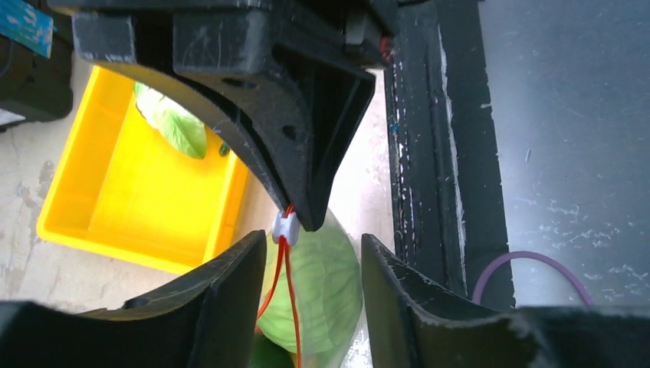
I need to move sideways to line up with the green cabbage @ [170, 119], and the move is 177 mm to the left.
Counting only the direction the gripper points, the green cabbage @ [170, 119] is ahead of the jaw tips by 231 mm.
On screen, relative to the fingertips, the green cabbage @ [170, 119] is higher.
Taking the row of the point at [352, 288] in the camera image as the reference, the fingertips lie above it.
